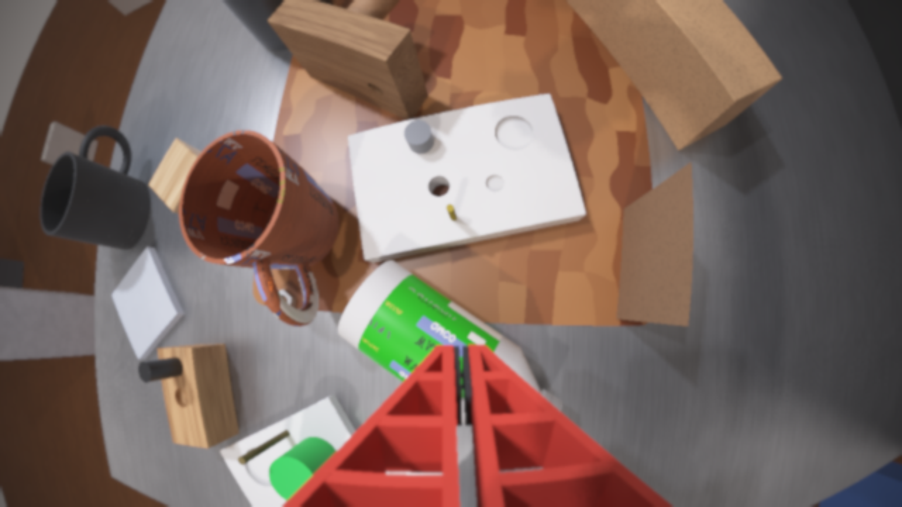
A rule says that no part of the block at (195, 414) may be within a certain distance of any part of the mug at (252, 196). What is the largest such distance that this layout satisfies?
3 inches.
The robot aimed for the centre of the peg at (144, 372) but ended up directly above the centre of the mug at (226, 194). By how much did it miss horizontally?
5 inches.
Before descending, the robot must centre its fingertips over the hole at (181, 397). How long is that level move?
9 inches.
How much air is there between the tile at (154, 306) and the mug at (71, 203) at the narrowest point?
1 inch.
